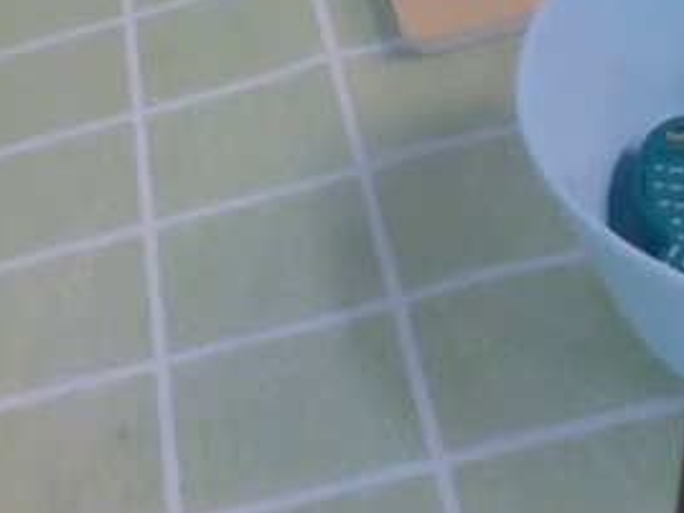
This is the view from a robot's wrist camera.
measured depth of the blue bowl at (626, 110) (mm):
301
pixel (458, 453) or pixel (120, 298) farther away:
pixel (120, 298)
the blue bowl at (626, 110) ↔ pixel (677, 318) distance (mm):
71
shallower of pixel (52, 206) and pixel (484, 501):
pixel (484, 501)
d(pixel (108, 173), pixel (120, 298)) (mm):
41
camera-to-pixel (166, 275) distance (mm):
324
camera range to pixel (108, 173) (mm):
351
range to pixel (677, 318) (mm):
240
